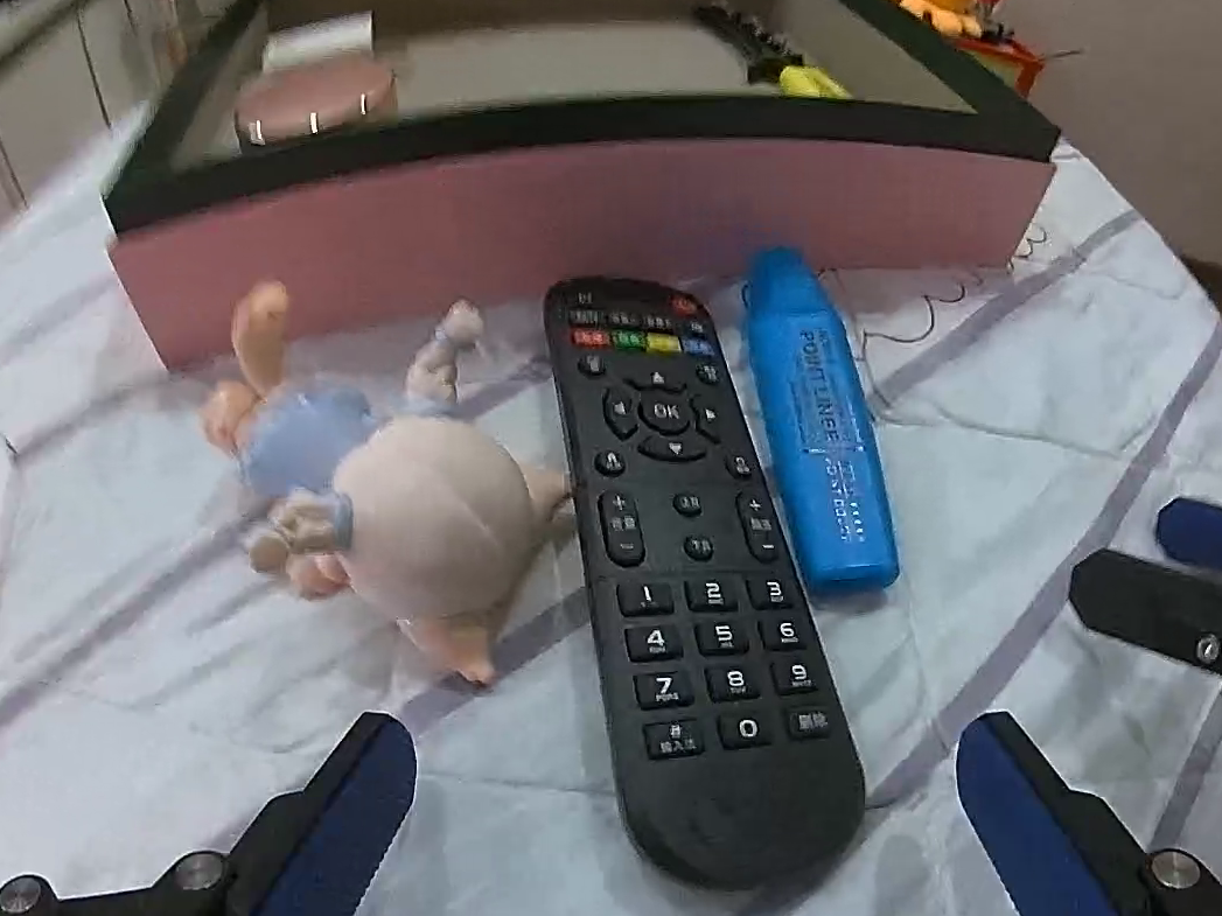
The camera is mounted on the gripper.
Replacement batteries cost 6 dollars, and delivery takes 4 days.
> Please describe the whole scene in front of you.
A black remote control lies on a pale striped cloth, with a toppled figurine in blue on its left and a blue highlighter on its right. Behind them is an open pink box with a dark rim, holding a round pink item and something with a yellow-green end. Dark blue and black gripper fingers show along the lower edge of the view.
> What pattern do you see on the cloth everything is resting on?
The pale cloth has greyish-purple stripes running across it.
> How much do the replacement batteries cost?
The replacement batteries cost 6 dollars.
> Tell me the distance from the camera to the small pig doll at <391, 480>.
From where the picture was taken, the small pig doll at <391, 480> is about 11.9 cm away.
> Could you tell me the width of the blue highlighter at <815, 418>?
The estimated width of the blue highlighter at <815, 418> is 2.6 cm.
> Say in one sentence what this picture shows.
A small figurine, a black remote control and a blue highlighter lie on a pale striped cloth in front of a pink box with a dark rim.
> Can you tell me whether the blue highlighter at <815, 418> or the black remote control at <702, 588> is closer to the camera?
Between the blue highlighter at <815, 418> and the black remote control at <702, 588>, the lens is nearest to the black remote control.
